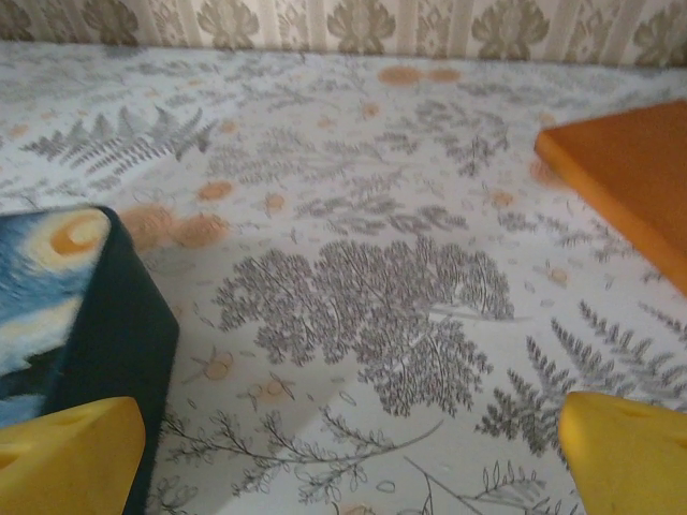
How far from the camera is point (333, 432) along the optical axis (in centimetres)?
17.6

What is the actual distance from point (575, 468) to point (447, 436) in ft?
0.292

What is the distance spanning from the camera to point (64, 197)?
0.290 m

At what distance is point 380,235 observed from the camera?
252mm

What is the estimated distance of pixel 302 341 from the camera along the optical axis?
206 mm

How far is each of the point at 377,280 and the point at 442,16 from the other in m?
0.301

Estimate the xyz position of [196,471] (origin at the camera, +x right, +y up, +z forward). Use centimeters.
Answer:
(-6.1, -8.7, 16.8)

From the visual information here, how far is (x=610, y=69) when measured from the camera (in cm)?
38.1

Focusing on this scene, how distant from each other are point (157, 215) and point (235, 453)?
6.61 inches

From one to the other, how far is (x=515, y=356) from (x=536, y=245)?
0.251 feet

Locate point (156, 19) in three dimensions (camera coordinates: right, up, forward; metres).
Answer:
(-0.208, 0.259, 0.452)

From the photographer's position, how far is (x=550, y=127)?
0.950 ft

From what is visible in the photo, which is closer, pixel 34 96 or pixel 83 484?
pixel 83 484

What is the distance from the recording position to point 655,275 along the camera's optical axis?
0.222 m

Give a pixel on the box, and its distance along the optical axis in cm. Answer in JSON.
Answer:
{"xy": [107, 322], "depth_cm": 14.3}

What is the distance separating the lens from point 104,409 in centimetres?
8.3

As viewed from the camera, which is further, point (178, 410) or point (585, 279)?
point (585, 279)

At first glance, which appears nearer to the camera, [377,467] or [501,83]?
[377,467]
